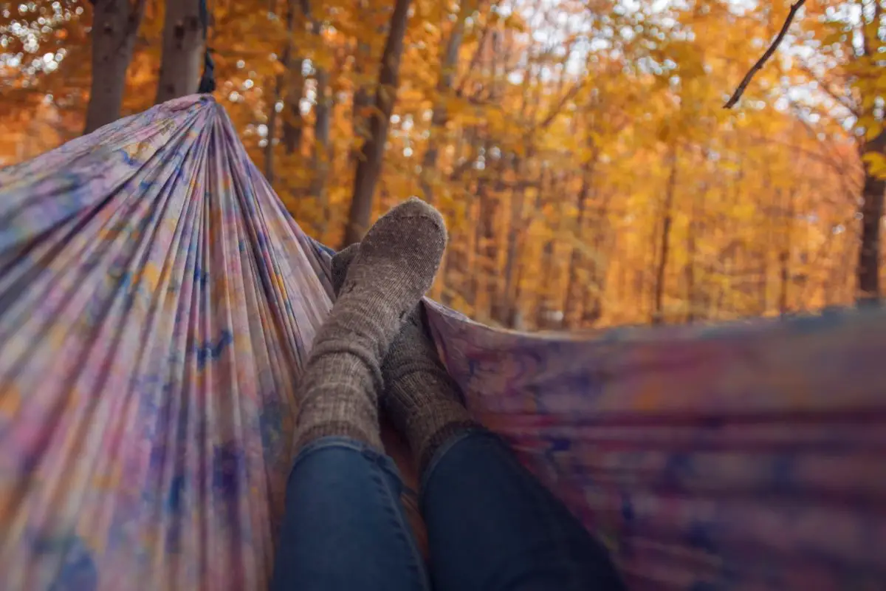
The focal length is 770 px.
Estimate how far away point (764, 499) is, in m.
0.618
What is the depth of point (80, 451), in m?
0.686
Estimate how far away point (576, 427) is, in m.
0.698
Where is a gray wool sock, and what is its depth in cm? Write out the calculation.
Pixel: (368, 324)
Edges: (298, 447), (422, 202)
Size in the image = √((422 − 298)² + (447 − 202)²) = 275 px
Physical size ≈ 29.0 cm
Distance from the camera = focal length × physical size ÷ size in the image = 770 × 29.0 ÷ 275 = 81.2 cm
